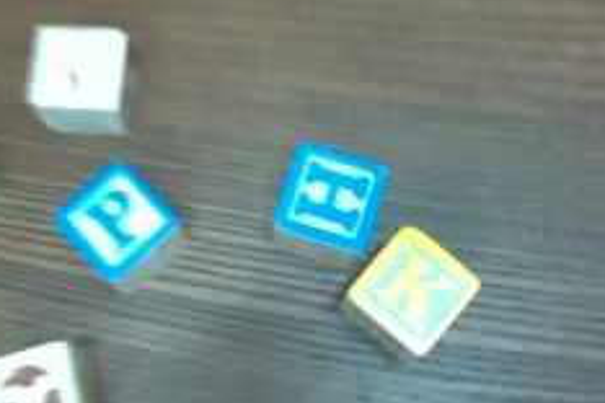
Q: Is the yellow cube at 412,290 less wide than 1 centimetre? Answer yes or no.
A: no
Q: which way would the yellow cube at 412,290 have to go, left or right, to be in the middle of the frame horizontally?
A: left
